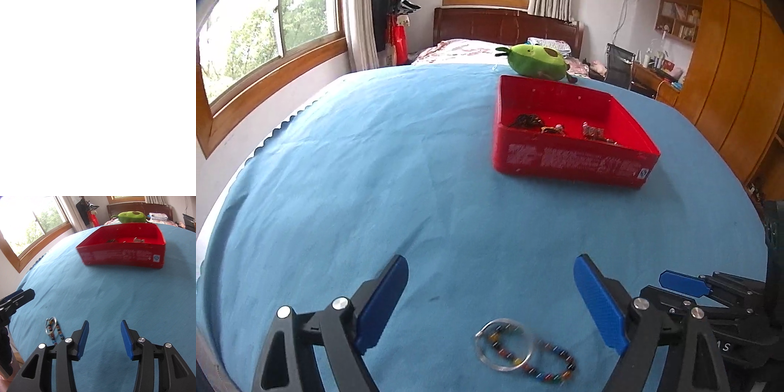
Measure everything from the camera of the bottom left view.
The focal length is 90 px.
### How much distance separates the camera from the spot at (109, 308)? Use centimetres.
17.7 centimetres

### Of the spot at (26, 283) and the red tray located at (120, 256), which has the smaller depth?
The red tray located at (120, 256)

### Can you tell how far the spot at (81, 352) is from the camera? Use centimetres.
7.0 centimetres

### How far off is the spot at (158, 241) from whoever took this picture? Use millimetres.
244 millimetres

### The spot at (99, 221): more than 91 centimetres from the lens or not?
Yes

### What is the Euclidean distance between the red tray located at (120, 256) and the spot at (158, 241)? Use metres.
0.192 metres

